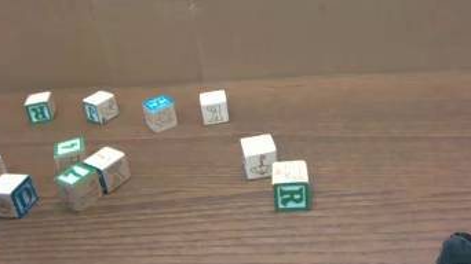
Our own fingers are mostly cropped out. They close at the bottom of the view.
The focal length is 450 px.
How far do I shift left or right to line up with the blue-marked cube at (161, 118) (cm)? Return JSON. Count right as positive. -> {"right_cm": -8}
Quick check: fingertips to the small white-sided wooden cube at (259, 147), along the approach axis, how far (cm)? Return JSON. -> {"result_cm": 29}
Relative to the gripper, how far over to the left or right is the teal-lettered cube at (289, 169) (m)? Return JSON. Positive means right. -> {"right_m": 0.05}
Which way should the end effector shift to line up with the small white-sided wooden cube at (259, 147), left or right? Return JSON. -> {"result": "right"}
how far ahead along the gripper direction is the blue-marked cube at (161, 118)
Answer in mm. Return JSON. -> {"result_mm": 403}
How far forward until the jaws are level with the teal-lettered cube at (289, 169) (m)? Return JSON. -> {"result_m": 0.25}
